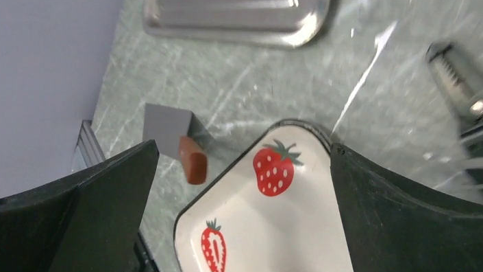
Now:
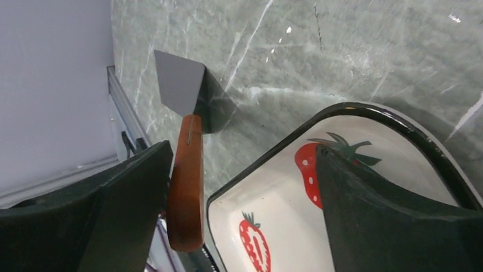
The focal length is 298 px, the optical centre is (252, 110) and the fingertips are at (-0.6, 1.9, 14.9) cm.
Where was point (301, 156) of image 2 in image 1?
[257, 160]
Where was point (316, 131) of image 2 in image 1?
[268, 139]
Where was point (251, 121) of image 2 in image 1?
[223, 147]
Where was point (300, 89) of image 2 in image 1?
[259, 121]
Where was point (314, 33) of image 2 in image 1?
[269, 89]
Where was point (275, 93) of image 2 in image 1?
[243, 125]
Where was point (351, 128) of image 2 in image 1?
[286, 135]
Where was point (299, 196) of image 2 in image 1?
[255, 193]
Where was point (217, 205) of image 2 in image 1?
[184, 221]
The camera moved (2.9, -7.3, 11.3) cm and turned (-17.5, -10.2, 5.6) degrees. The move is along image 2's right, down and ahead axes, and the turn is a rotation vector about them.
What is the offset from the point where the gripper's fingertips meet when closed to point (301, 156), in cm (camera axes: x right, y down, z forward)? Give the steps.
Same point in image 1: (257, 160)
Lens distortion: small
Corrected for the turn = (257, 160) rotated by (17.5, 10.2, -5.6) degrees = (311, 65)
Disparity in y = 65 - 156 = -91 px
Pixels from centre = 65 - 110 = -45 px
Depth = (focal length × move down - pixels from centre × move ahead) / disparity = (298 × (-7.3) - (-45) × 11.3) / (-91) = (-2175.4 - (-508.5)) / (-91) = -1666.9 / (-91) = 18.3 cm
Right of the camera = (x - centre x) × depth / focal length = (301 - 252) × 18.3 / 298 = 3.0 cm
Down from the camera = (y - centre y) × depth / focal length = (156 - 110) × 18.3 / 298 = 2.8 cm
From the fingertips = (right, down, depth) - fingertips = (3.0, 2.8, 18.3) - (-0.6, 1.9, 14.9) = (3.6, 0.9, 3.4) cm
Is that point where the fingertips would close? no
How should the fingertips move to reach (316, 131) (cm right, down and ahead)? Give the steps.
Same point in image 1: (268, 139)
Lens distortion: small
Corrected for the turn = (268, 139) rotated by (17.5, 10.2, -5.6) degrees = (322, 42)
Disparity in y = 42 - 131 = -89 px
Pixels from centre = 42 - 110 = -68 px
Depth = (focal length × move down - pixels from centre × move ahead) / disparity = (298 × (-7.3) - (-68) × 11.3) / (-89) = (-2175.4 - (-768.4)) / (-89) = -1407 / (-89) = 15.8 cm
Right of the camera = (x - centre x) × depth / focal length = (316 - 252) × 15.8 / 298 = 3.4 cm
Down from the camera = (y - centre y) × depth / focal length = (131 - 110) × 15.8 / 298 = 1.1 cm
From the fingertips = (right, down, depth) - fingertips = (3.4, 1.1, 15.8) - (-0.6, 1.9, 14.9) = (4.0, -0.8, 0.9) cm
Is that point where the fingertips would close? maybe
